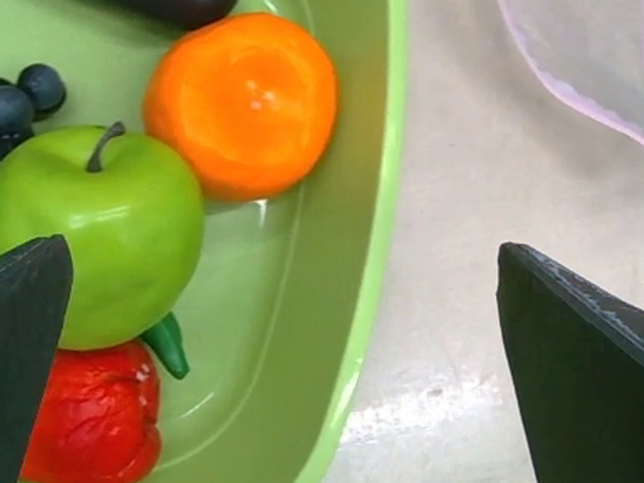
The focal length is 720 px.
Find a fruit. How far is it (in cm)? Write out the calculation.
Pixel: (241, 90)
Edges: (184, 36), (311, 170)
Apparent size = sqrt((311 - 184)^2 + (170 - 36)^2) = 185 px
True size: about 7.5 cm
Depth = focal length * true size / apparent size = 720 * 7.5 / 185 = 29.2 cm
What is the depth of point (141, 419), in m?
0.264
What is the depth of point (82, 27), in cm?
32.4
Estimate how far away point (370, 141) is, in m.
0.287
